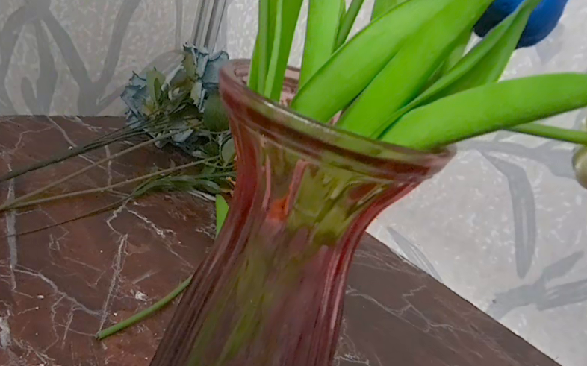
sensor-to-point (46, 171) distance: 20.8 inches
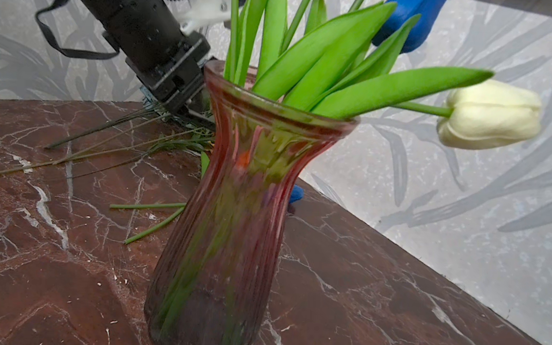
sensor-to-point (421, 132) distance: 24.0 inches
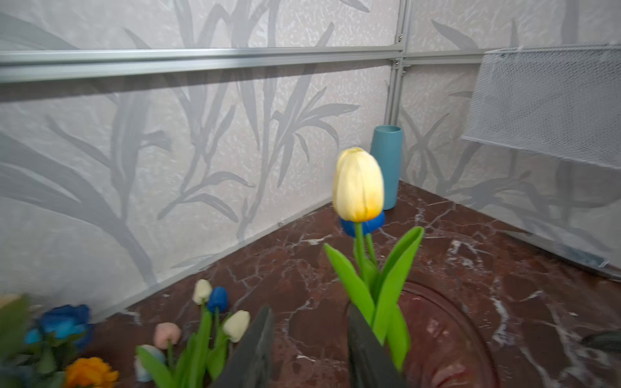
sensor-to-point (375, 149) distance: 22.7 inches
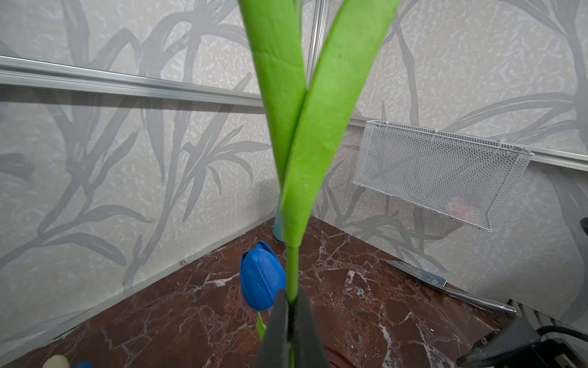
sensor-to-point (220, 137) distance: 21.6 inches
